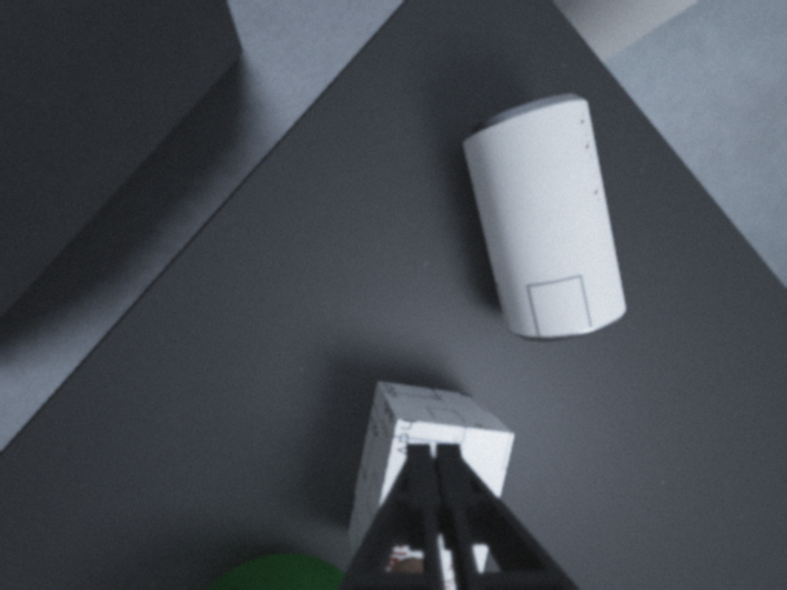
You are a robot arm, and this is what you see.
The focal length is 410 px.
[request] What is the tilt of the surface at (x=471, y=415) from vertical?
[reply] 0°.
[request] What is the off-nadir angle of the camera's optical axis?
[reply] 13°.
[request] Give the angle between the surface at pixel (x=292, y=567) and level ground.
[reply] 80°.
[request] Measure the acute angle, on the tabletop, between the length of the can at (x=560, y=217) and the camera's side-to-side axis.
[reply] 74°.
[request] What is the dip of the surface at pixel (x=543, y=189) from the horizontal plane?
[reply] 25°.
